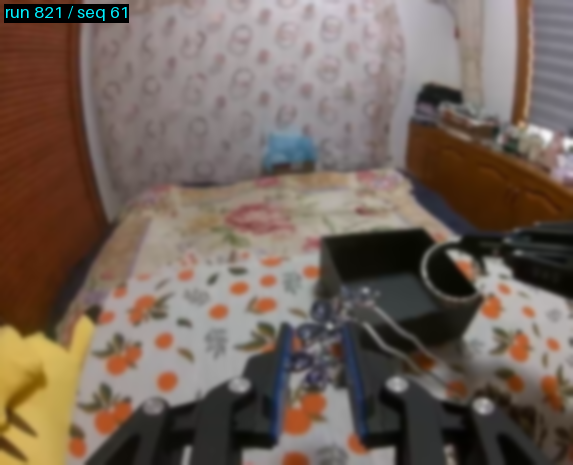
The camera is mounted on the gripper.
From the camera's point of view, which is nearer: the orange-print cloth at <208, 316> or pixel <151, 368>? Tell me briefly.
Going with pixel <151, 368>.

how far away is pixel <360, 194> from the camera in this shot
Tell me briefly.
Depth: 128.8 centimeters.

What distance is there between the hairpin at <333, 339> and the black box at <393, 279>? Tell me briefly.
About 22.1 centimeters, straight-line.

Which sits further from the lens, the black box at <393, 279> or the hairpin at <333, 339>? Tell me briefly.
Looks like the black box.

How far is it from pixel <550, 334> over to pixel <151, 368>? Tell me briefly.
approx 44.6 centimeters

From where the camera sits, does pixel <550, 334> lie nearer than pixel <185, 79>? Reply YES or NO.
YES

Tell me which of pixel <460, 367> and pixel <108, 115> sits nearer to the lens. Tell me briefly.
It looks like pixel <460, 367> is nearer.

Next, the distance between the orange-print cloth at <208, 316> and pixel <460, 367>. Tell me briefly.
Estimated: 26.1 centimeters.

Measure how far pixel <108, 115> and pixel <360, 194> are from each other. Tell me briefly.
~183.7 centimeters

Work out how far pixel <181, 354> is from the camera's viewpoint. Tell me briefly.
Pixel <181, 354> sits about 24.3 centimeters away.

